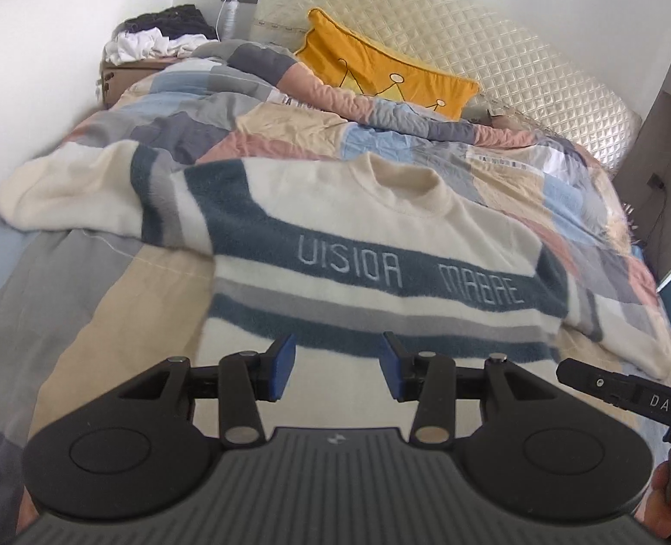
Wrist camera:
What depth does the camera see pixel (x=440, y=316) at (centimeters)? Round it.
About 38 cm
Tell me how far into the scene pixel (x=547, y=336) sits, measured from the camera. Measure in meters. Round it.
About 0.40 m
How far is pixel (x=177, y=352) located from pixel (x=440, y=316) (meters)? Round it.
About 0.30 m
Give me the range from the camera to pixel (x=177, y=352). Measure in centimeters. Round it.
About 28 cm
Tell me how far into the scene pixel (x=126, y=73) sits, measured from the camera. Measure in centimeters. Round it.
About 82 cm
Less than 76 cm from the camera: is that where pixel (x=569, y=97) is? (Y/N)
N
